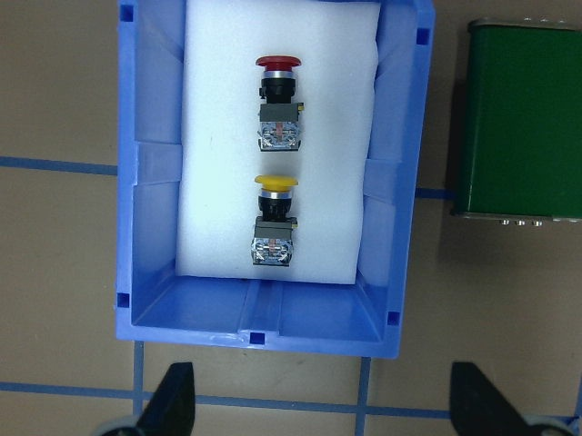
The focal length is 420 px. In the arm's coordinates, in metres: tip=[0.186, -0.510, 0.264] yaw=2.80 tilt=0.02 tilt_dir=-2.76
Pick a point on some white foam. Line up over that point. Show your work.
White foam: at (229, 32)
Going straight down, the gripper lands at: (304, 255)
Error right in the picture ≈ -0.062 m
Error up in the picture ≈ 0.202 m
Picture right, in the arm's axes = (cos(yaw), sin(yaw)) = (cos(2.80), sin(2.80)) = (-0.942, 0.335)
Picture up, in the arm's axes = (-sin(yaw), cos(yaw)) = (-0.335, -0.942)
Move = error right × picture right + error up × picture up = -0.062 × (-0.942, 0.335) + 0.202 × (-0.335, -0.942) = (-0.009, -0.211) m
New position = tip + move = (0.186, -0.510) + (-0.009, -0.211) = (0.177, -0.721) m
Distance to move = √((-0.009)² + (-0.211)²) = 0.211 m
Lined up to begin with (within 0.02 m)? 0.211 ≥ 0.02, so no
